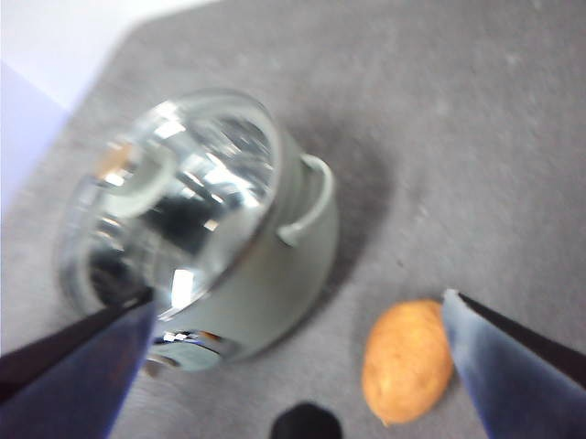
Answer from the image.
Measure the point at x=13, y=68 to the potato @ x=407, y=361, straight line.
~0.938 m
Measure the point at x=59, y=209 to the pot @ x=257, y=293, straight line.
~0.536 m
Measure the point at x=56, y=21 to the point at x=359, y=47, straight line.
~0.699 m
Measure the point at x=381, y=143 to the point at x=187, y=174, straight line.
~0.213 m
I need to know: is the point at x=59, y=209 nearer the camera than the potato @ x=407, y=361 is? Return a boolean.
false
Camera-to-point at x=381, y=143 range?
~0.457 m
